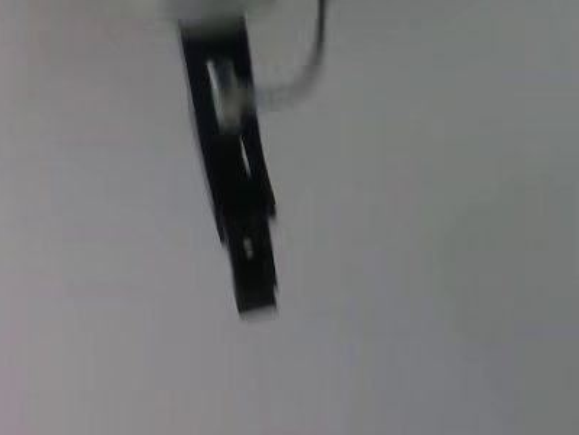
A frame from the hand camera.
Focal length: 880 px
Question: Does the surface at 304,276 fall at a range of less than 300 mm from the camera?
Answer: No

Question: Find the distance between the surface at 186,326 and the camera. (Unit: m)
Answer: Close to 0.530 m.

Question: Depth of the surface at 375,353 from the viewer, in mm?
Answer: Maybe 505 mm.

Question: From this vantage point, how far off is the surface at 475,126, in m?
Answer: The surface at 475,126 sits about 0.571 m away.

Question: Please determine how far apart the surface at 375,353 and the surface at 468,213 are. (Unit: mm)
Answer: Somewhere around 106 mm.

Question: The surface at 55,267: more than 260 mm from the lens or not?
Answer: Yes

